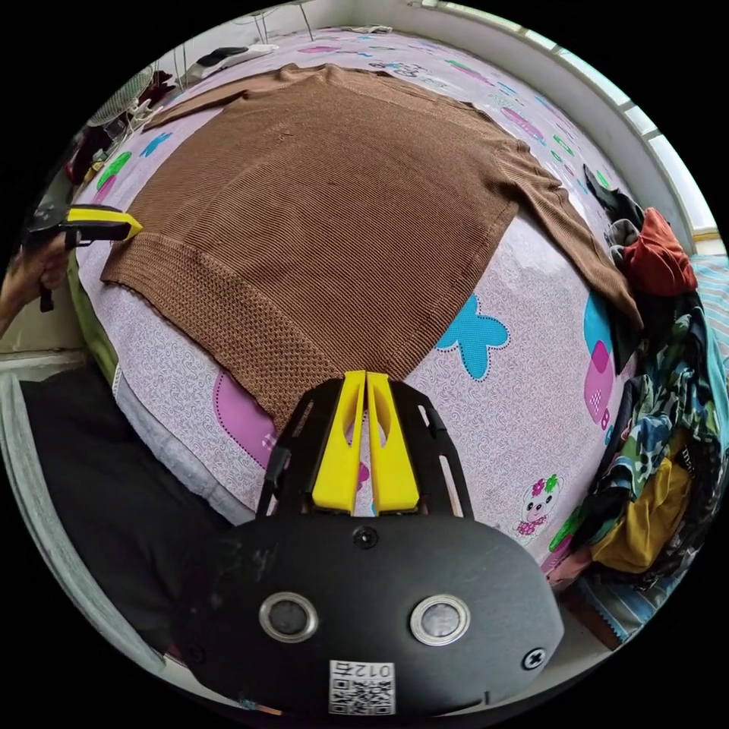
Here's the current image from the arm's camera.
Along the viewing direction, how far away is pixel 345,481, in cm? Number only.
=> 6.4
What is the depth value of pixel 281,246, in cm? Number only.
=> 16.0
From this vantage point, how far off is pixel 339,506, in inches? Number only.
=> 2.3
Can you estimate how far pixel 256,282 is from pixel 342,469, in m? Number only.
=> 0.162
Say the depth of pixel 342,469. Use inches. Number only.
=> 2.7
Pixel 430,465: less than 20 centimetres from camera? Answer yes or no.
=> Yes.
